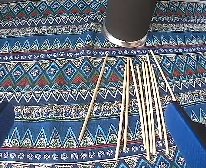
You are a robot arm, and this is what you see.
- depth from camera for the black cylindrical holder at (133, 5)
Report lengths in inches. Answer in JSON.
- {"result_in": 13.1}
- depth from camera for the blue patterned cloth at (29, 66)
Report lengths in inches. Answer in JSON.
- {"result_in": 14.6}
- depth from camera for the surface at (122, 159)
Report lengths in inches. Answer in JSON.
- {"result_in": 11.9}
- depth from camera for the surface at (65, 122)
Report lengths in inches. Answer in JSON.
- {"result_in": 12.7}
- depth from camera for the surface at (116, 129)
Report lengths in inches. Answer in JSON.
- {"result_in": 12.9}
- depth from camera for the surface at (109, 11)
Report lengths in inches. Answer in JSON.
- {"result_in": 15.2}
